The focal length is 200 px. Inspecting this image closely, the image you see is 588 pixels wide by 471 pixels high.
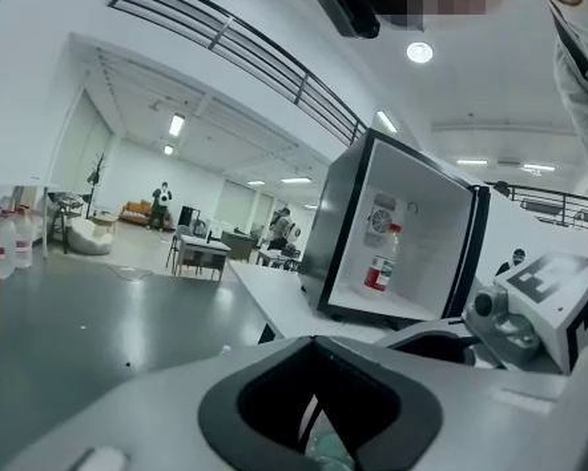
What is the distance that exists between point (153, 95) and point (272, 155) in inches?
106.63

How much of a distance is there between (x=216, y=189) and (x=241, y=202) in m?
1.037

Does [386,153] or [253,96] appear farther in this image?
[253,96]

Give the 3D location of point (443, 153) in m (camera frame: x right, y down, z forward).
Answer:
(5.887, -3.302, 6.361)

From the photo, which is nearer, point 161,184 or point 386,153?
point 386,153

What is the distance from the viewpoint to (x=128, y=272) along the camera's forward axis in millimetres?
2035

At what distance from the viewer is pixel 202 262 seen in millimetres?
2767

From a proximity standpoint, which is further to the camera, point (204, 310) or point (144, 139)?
point (144, 139)

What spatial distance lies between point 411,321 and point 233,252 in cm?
527.1

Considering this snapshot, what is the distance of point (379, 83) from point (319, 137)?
9.208ft

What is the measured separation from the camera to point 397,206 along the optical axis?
2.213 feet

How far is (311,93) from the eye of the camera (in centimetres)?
317.8

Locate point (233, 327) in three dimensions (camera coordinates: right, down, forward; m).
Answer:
(-0.550, 0.824, 1.672)

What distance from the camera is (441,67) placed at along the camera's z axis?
10.761 ft

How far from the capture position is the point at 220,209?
6.778 metres

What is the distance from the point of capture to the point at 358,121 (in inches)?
156.19

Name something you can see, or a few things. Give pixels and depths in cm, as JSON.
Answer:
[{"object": "red-labelled bottle", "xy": [381, 261], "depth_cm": 51.3}, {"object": "small fridge", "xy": [345, 236], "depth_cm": 43.1}, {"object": "white table", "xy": [270, 296], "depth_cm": 52.2}]

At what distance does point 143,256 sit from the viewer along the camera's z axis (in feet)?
11.226
